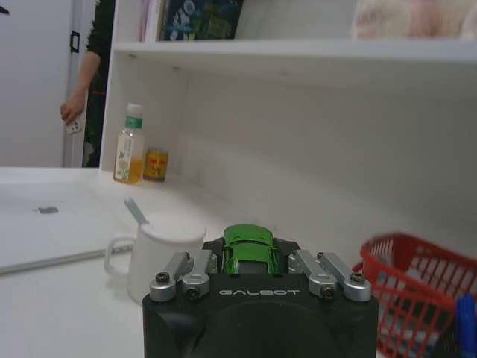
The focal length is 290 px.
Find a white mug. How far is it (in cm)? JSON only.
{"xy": [168, 234], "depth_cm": 34.2}
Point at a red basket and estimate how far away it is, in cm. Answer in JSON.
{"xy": [437, 276], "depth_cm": 44.1}
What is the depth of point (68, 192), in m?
0.60
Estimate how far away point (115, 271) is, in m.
0.36
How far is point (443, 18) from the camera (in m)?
0.32
